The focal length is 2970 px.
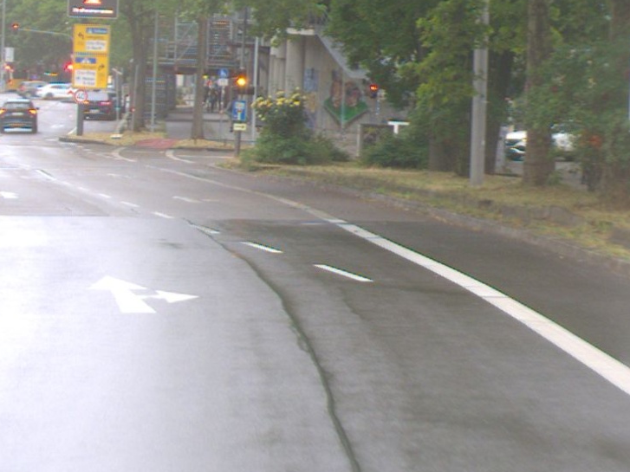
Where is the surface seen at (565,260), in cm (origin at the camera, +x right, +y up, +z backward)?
(263, -26, -3120)

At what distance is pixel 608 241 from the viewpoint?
33.0 metres

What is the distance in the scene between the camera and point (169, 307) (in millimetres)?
22812

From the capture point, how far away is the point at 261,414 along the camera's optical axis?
14.9 meters

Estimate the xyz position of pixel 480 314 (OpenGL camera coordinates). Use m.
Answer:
(1.25, -0.59, -22.57)

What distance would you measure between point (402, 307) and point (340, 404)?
7672 millimetres

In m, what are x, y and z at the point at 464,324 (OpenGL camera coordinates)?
(1.07, -0.63, -21.39)

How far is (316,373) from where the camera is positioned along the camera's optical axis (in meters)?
17.1

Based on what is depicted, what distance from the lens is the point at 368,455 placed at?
43.9ft

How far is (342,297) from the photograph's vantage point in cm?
2423

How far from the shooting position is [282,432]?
552 inches

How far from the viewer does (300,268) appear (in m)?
28.3

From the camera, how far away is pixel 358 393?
1597cm
